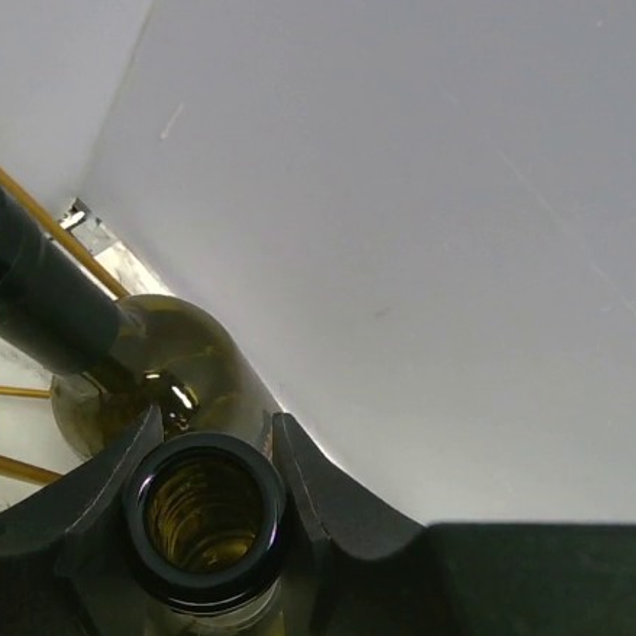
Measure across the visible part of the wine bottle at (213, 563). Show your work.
Physical size ≈ 2.6 cm
Edges: (134, 565), (280, 563)
Apparent size = √((280 - 134)² + (565 - 563)²) = 146 px
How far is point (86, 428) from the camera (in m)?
0.18
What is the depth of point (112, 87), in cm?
34.9
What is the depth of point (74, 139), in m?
0.37
